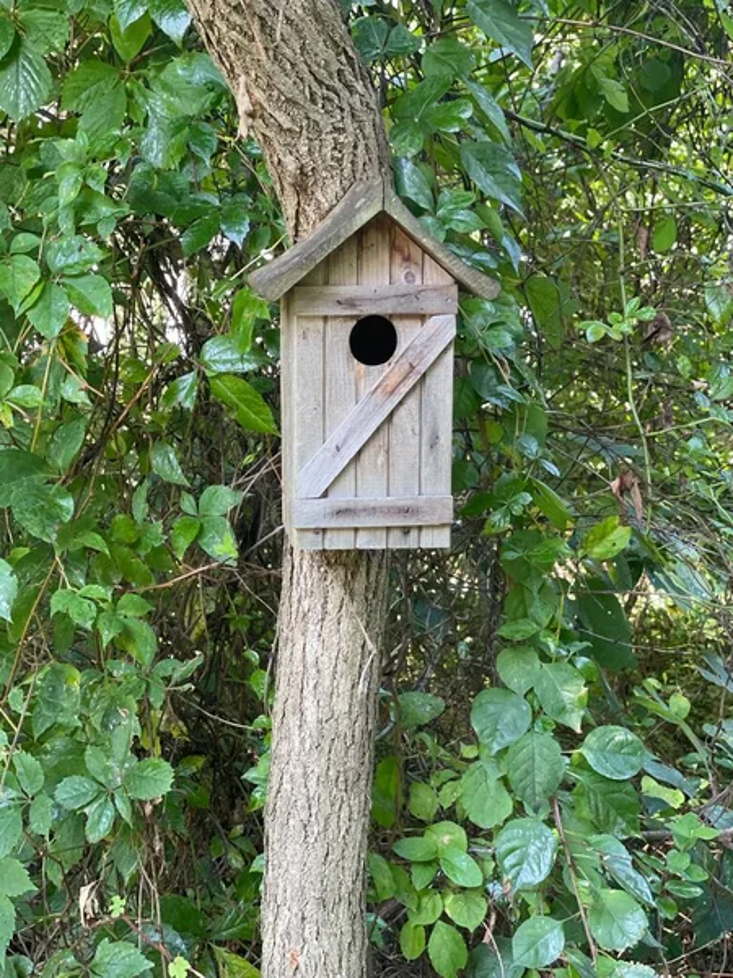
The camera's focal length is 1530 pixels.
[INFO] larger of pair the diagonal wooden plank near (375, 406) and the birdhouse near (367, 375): the birdhouse
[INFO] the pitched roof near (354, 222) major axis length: 19 cm
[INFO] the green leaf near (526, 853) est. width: 5 cm
